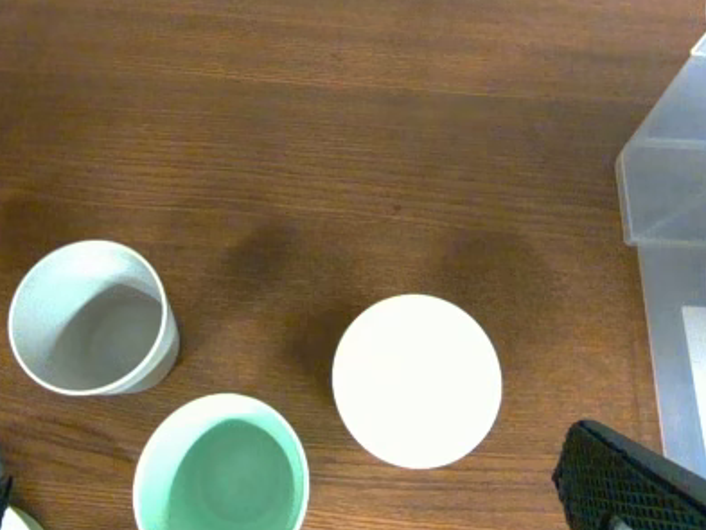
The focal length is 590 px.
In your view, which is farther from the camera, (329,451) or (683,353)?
(683,353)

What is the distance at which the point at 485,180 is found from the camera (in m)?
0.405

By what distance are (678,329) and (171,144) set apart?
34.9 cm

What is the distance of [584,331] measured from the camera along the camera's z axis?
375 mm

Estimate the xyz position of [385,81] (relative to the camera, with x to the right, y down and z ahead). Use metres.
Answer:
(0.023, -0.134, 0.427)

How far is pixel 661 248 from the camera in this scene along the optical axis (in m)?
0.391

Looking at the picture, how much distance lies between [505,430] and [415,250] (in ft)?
0.395

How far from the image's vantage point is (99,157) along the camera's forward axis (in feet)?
1.294

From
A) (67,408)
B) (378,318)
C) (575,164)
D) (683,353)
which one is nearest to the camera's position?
(378,318)

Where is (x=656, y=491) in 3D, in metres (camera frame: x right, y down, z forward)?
(0.037, 0.028, 0.077)

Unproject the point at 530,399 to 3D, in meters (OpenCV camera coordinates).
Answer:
(0.103, 0.079, 0.359)

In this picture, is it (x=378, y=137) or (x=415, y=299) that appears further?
(x=378, y=137)

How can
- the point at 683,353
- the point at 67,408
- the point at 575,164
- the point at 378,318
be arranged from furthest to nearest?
the point at 575,164 → the point at 683,353 → the point at 67,408 → the point at 378,318

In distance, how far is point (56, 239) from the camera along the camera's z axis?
0.373 metres

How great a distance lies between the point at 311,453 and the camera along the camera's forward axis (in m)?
0.341

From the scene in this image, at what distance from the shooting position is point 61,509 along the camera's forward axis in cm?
32.0

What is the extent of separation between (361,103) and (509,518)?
281 millimetres

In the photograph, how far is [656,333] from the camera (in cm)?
37.6

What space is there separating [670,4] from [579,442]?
0.478 m

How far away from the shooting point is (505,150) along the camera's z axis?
0.414m

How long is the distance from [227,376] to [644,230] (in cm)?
27.0

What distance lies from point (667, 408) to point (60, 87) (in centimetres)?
45.8

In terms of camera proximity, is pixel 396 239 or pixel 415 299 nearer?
pixel 415 299
